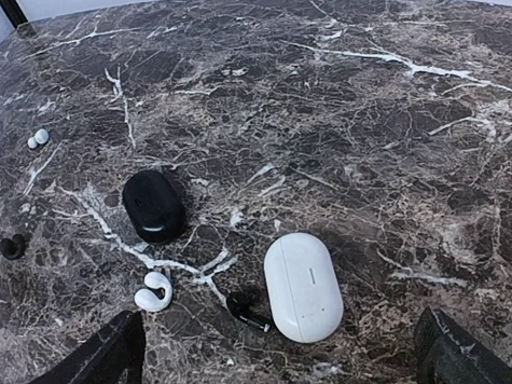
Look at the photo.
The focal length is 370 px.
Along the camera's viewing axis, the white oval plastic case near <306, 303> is 185 mm out.
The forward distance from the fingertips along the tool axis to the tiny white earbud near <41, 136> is 261 mm.
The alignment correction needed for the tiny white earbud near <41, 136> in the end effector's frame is 264 mm left and 53 mm down.
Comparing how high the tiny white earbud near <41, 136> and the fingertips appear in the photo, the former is higher.
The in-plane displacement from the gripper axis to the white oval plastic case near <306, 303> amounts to 14 mm right and 67 mm down.
